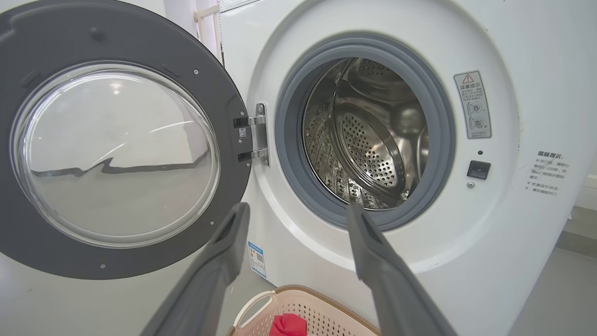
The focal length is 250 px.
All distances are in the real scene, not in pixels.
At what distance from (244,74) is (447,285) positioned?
1.763 feet

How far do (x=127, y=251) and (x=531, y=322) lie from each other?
3.214 ft

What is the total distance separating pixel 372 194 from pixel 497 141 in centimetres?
50.9

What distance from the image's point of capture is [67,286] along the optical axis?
67.9cm

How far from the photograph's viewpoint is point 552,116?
252 millimetres

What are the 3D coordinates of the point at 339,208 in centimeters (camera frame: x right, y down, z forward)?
(8.9, 8.9, 53.0)

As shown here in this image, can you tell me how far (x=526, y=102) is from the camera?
0.263 m

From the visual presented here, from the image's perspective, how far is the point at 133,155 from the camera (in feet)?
1.285

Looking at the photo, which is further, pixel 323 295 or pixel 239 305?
pixel 239 305

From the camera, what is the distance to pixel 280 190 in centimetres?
57.8

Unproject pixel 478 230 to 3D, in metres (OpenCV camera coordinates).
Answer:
(0.244, 0.084, 0.326)

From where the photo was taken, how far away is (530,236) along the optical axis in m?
0.284

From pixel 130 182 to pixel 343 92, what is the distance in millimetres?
647

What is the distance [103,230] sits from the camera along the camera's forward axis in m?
0.388

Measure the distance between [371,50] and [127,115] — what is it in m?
0.384

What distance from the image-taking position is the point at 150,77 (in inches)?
15.59

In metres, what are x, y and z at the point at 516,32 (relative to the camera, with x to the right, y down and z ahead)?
(0.222, -0.139, 0.257)

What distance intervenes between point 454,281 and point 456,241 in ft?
0.206

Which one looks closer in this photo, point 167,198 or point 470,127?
point 470,127

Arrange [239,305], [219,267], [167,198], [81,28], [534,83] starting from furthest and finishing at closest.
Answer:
[239,305] → [167,198] → [81,28] → [534,83] → [219,267]

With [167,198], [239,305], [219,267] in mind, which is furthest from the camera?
[239,305]

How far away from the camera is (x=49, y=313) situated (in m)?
0.591

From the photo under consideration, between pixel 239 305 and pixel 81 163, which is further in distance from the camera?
pixel 239 305
